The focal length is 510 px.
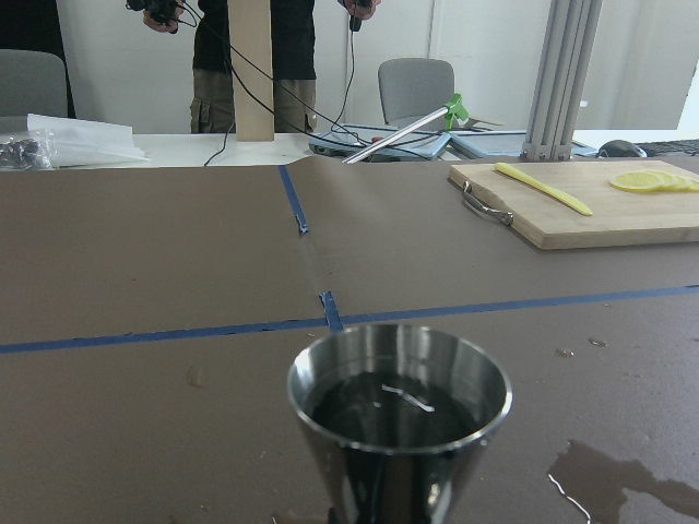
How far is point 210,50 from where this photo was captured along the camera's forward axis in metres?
1.511

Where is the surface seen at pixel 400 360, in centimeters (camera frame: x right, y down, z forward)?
(2.0, 3.9, 20.5)

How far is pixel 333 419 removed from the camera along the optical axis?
0.629ft

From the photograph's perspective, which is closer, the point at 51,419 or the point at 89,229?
the point at 51,419

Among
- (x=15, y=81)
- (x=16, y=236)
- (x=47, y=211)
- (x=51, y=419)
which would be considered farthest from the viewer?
(x=15, y=81)

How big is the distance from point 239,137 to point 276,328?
1008mm

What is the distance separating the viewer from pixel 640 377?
1.022ft

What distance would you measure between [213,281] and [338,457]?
10.64 inches

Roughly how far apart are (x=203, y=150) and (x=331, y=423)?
109.2cm

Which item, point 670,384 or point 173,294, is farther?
point 173,294

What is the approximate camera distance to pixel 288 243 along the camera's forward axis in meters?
0.470

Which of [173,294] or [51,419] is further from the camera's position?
[173,294]

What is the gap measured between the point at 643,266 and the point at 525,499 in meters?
0.304

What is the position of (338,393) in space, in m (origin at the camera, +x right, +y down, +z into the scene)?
(-0.005, 0.050, 0.197)

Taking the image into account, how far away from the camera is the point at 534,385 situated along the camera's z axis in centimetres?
30.1

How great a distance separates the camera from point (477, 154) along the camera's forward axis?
114.3 centimetres

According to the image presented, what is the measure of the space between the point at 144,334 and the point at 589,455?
27.3cm

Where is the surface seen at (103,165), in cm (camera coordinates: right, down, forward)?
(-50.6, -20.4, 104.1)

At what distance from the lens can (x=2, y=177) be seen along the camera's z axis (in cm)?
61.7

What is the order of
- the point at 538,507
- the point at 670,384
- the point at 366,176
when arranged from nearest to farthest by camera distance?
1. the point at 538,507
2. the point at 670,384
3. the point at 366,176

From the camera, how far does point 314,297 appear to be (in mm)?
384

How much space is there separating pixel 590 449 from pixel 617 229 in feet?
0.956

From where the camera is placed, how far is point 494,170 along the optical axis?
0.654 m
